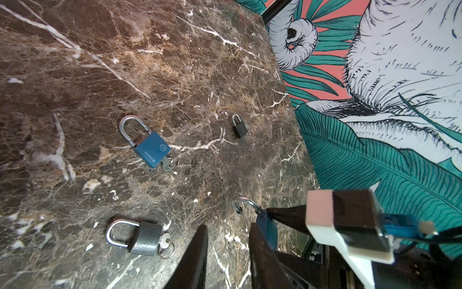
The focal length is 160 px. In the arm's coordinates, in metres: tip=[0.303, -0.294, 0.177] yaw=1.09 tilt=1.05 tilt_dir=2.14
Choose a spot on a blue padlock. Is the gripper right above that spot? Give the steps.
Blue padlock: at (153, 149)
Going straight down, the gripper lands at: (143, 221)
Error right in the image ≈ -0.004 m
Error up in the image ≈ 0.084 m
Image right, in the arm's axes = (cos(yaw), sin(yaw)) = (cos(1.09), sin(1.09)) = (0.462, 0.887)
Image up, in the arm's axes = (-sin(yaw), cos(yaw)) = (-0.887, 0.462)
Move = error right * image right + error up * image up = -0.004 * (0.462, 0.887) + 0.084 * (-0.887, 0.462) = (-0.076, 0.035) m
Goal = tip + move = (0.303, -0.294) + (-0.076, 0.035) = (0.227, -0.259) m
Length of the move = sqrt((-0.076)^2 + 0.035^2) = 0.084 m
Lined up (within 0.02 m)? 0.084 >= 0.02, so no
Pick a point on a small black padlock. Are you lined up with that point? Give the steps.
Small black padlock: at (239, 128)
Going straight down, the gripper lands at: (143, 221)
Error right in the image ≈ 0.170 m
Error up in the image ≈ 0.170 m
Image right, in the arm's axes = (cos(yaw), sin(yaw)) = (cos(1.09), sin(1.09)) = (0.462, 0.887)
Image up, in the arm's axes = (-sin(yaw), cos(yaw)) = (-0.887, 0.462)
Move = error right * image right + error up * image up = 0.170 * (0.462, 0.887) + 0.170 * (-0.887, 0.462) = (-0.072, 0.229) m
Goal = tip + move = (0.303, -0.294) + (-0.072, 0.229) = (0.231, -0.065) m
Length of the move = sqrt((-0.072)^2 + 0.229^2) = 0.240 m
Lined up (within 0.02 m)? 0.240 >= 0.02, so no
